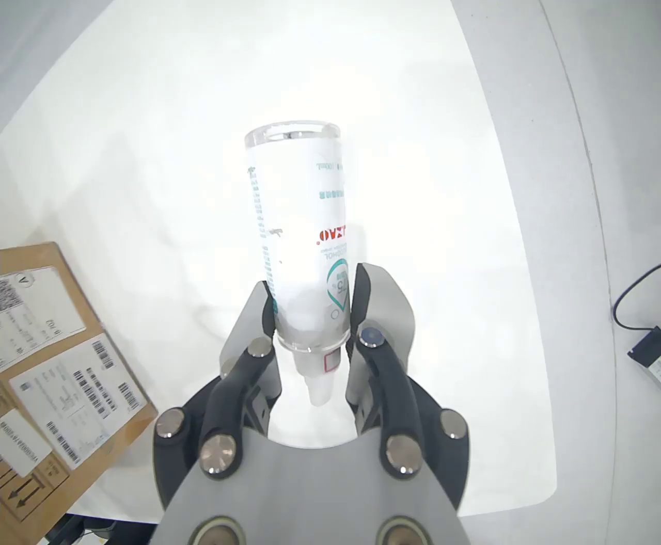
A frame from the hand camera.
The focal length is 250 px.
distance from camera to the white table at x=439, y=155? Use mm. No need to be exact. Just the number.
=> 176
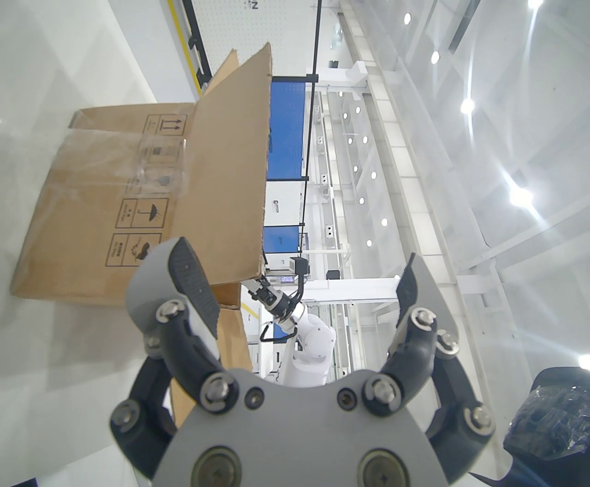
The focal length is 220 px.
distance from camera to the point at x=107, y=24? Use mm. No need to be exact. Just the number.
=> 291
